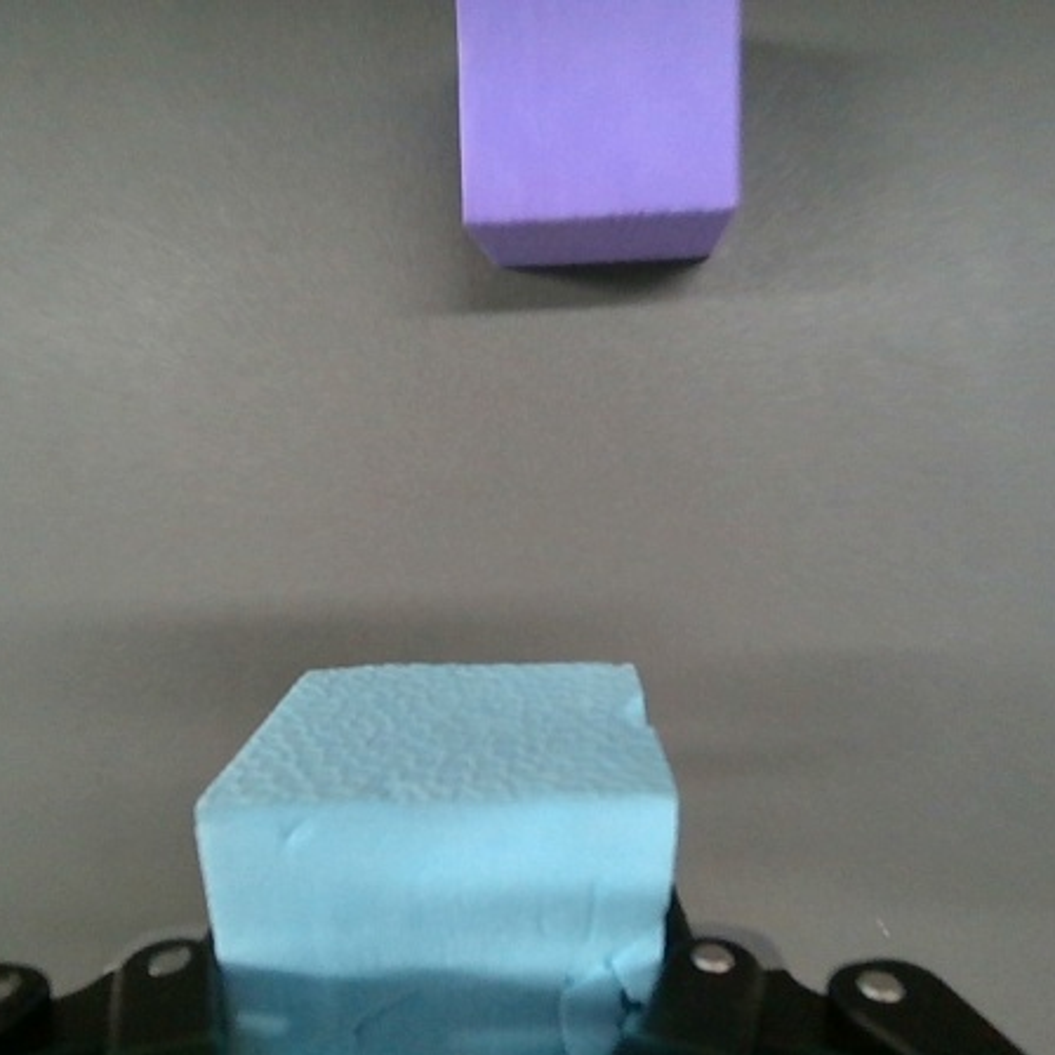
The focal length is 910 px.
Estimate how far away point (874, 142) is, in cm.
23.9
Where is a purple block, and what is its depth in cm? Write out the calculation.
Location: (601, 104)
Edge pixels: (462, 133), (738, 133)
Size in the image = 738 − 462 = 276 px
Physical size ≈ 5.9 cm
Distance from the camera = focal length × physical size / size in the image = 910 × 5.9 / 276 = 19.5 cm
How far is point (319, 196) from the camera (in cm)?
25.9
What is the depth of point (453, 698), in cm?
14.4
